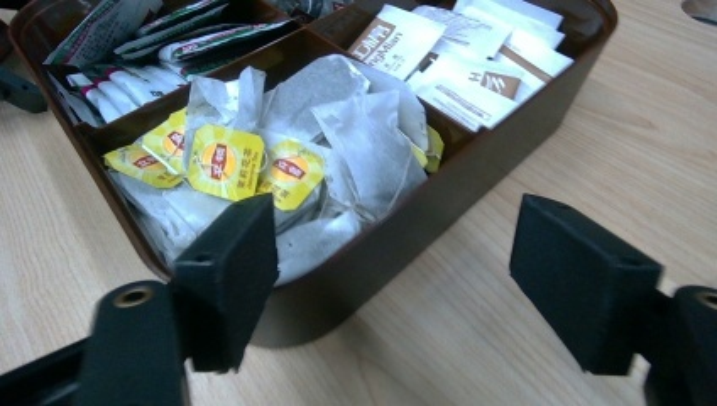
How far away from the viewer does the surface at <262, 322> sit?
12.6 cm, roughly.

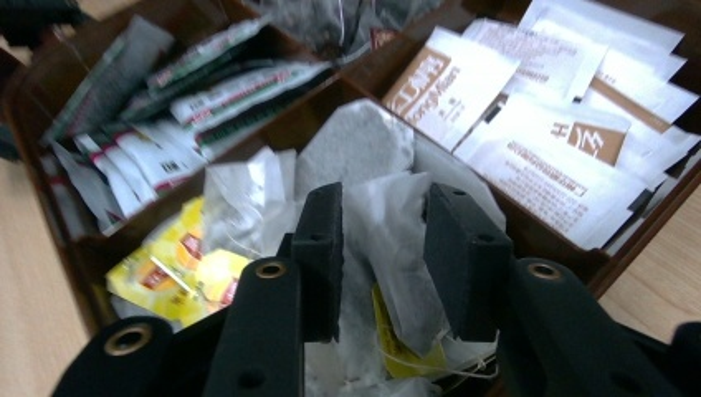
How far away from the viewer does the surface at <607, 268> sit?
9.6 cm, roughly.

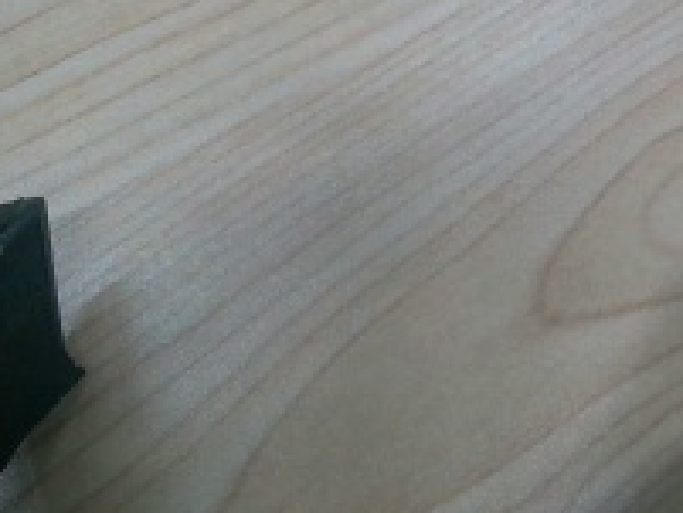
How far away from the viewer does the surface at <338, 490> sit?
9.1 cm, roughly.

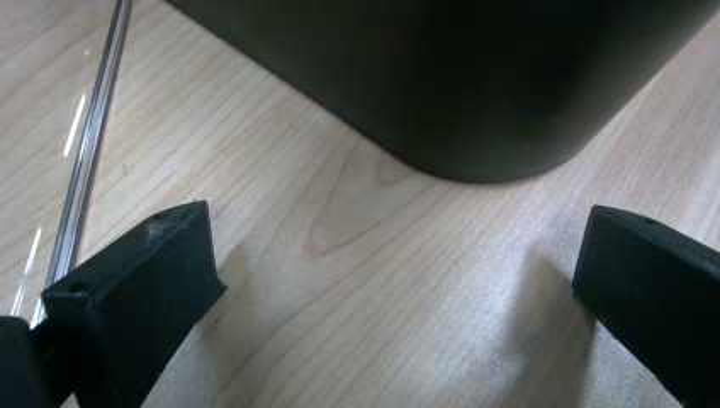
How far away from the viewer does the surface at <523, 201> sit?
10.5 cm, roughly.

